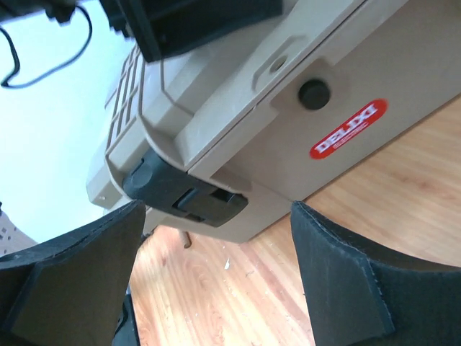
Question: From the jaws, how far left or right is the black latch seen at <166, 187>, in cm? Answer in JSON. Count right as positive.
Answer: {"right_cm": -4.3}

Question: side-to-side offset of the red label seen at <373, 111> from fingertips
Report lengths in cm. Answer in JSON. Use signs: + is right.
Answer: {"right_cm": 13.0}

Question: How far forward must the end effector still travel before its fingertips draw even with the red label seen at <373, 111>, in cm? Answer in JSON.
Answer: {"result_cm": 11.1}

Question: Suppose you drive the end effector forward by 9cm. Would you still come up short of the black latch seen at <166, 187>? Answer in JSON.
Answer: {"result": false}

